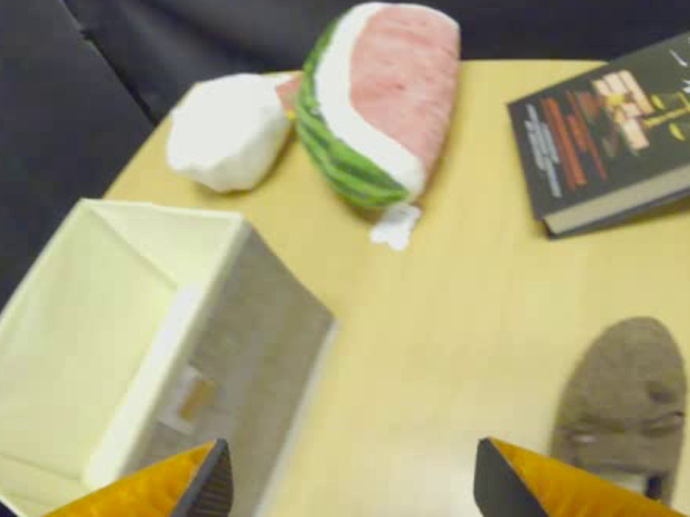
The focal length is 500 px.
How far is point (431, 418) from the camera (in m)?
0.344
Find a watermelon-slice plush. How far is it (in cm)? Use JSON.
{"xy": [375, 103], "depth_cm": 43.3}
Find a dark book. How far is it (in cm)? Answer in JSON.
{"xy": [653, 121], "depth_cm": 36.3}
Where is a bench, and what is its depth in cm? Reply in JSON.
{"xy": [445, 311], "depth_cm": 40.4}
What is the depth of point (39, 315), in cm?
34.1
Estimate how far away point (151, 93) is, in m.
1.009
